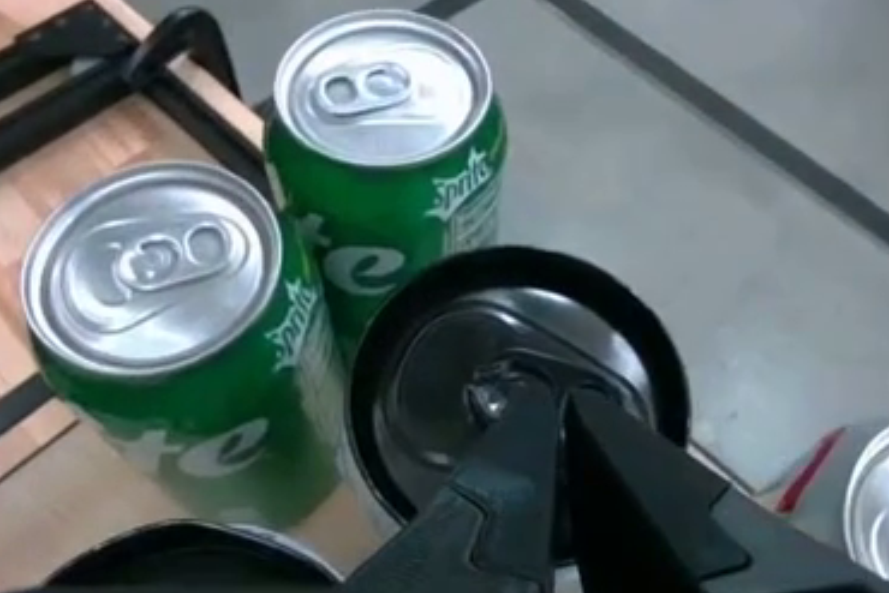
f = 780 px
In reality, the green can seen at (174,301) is 5.9 centimeters wide.
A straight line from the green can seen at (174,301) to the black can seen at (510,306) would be 7.6 centimeters long.
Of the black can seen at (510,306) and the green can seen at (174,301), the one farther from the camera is the green can.
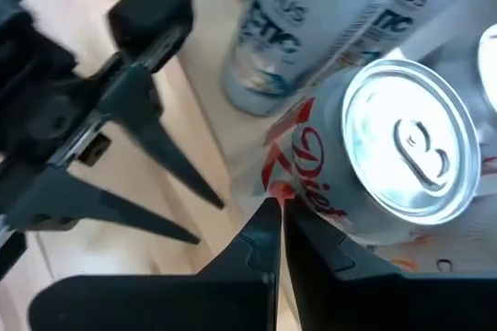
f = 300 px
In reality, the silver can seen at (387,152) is 6.7 centimeters wide.
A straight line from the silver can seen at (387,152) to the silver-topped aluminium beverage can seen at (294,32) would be 6.6 centimeters long.
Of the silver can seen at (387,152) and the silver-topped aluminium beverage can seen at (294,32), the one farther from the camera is the silver-topped aluminium beverage can.
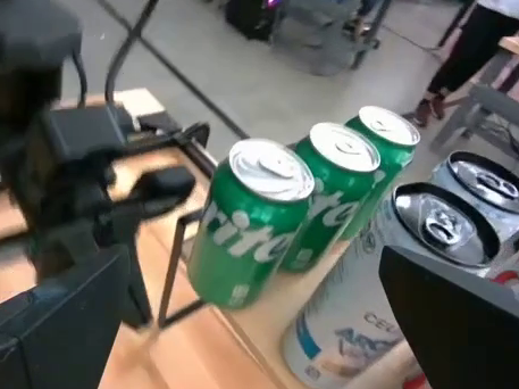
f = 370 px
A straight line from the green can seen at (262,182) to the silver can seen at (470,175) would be 12.2 centimeters long.
